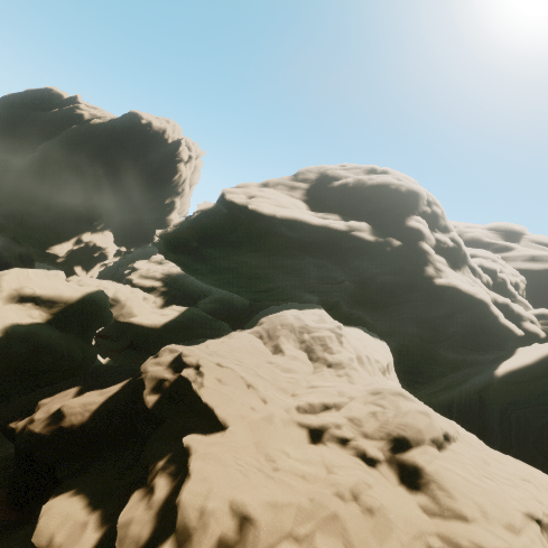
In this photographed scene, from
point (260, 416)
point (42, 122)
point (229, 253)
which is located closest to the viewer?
point (260, 416)

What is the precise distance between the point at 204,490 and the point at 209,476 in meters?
0.35

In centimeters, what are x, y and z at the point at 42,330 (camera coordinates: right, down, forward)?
(-1518, 357, 2333)

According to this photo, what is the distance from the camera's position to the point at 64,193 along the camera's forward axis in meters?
48.1

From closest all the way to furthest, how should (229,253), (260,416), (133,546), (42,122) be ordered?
(133,546) < (260,416) < (229,253) < (42,122)

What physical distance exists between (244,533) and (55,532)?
4.67 metres

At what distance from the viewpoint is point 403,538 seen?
28.7 feet

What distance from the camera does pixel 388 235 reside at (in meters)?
30.0

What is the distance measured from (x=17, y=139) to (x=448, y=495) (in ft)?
220

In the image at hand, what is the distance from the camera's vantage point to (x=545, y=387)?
26.9 m

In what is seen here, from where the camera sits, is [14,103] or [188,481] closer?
[188,481]

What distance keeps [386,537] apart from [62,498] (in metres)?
8.23

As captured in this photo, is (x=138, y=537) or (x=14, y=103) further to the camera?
(x=14, y=103)

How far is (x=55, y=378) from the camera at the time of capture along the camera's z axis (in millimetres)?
24047

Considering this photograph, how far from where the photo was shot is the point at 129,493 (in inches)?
379

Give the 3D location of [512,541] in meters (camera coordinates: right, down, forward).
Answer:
(5.51, 6.14, 9.06)

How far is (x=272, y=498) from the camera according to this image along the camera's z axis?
8.67 meters

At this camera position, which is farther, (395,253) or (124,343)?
(124,343)

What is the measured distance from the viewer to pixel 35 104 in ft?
197

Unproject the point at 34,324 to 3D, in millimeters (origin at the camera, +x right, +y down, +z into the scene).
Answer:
(-15895, 3251, 23581)

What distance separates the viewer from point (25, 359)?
21570 millimetres

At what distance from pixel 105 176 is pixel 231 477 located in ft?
163

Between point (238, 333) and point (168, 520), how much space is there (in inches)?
399
